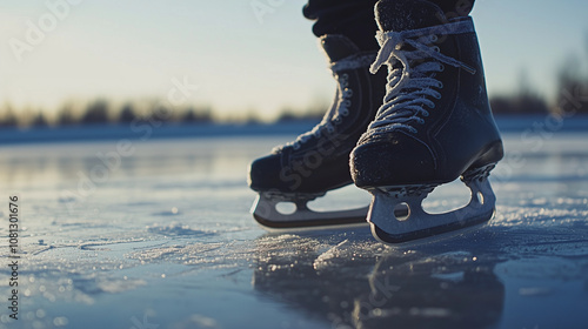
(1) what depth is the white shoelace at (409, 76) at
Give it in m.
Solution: 1.008 m
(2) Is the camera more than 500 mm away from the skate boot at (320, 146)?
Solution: Yep
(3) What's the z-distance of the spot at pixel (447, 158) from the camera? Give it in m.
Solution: 0.968 m
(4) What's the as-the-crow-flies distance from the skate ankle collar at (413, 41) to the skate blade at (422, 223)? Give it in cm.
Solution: 21.0 cm
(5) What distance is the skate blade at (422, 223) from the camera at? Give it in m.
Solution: 0.970 m
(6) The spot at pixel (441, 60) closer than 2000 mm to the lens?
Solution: Yep
